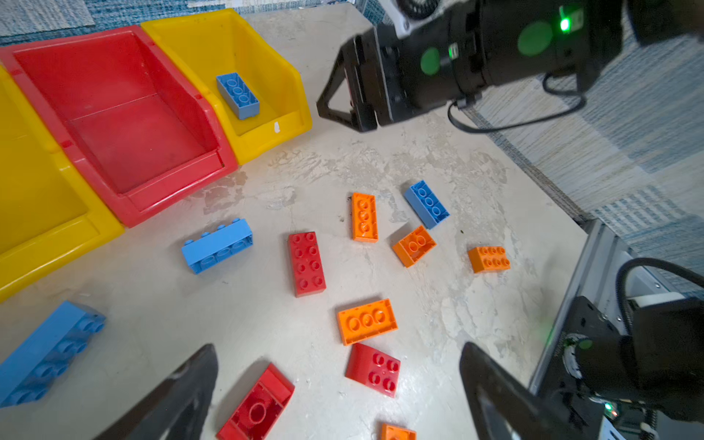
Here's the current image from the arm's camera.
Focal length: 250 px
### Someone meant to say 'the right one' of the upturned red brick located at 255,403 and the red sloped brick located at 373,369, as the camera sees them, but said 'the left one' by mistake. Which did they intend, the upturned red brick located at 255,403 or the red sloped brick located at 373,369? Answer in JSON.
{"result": "the red sloped brick"}

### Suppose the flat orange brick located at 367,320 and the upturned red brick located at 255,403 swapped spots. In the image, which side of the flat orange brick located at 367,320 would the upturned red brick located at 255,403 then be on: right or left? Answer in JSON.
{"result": "right"}

